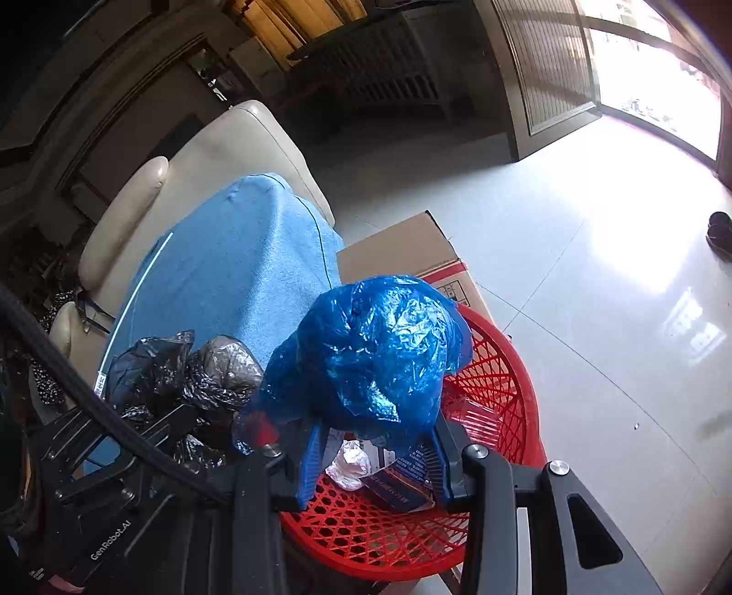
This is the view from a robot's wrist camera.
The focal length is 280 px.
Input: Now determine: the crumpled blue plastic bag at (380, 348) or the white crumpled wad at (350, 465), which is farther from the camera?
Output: The white crumpled wad
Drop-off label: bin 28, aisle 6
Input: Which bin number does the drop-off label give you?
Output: The label gives bin 28.
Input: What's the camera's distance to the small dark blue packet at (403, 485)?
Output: 24.7 cm
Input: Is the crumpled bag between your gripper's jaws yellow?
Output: No, it's blue.
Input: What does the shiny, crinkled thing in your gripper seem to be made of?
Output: Thin plastic film.
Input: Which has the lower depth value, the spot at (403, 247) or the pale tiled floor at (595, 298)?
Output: The spot at (403, 247)
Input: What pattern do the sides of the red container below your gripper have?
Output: An open lattice of holes.
